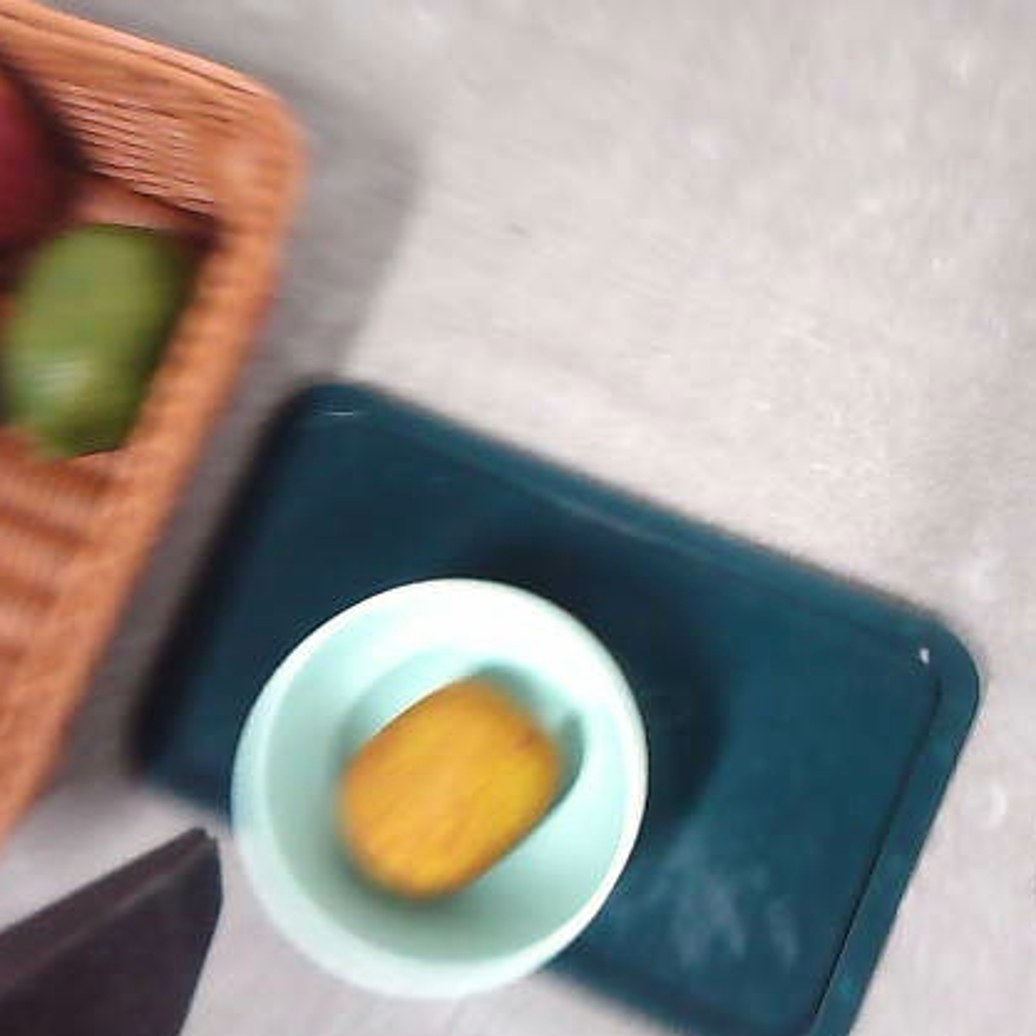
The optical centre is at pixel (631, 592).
<question>With the camera at the origin and axes x right, y down, z forward, what are the coordinates of the brownish-orange fruit in cm?</question>
<answer>-5.6, 6.0, 34.6</answer>
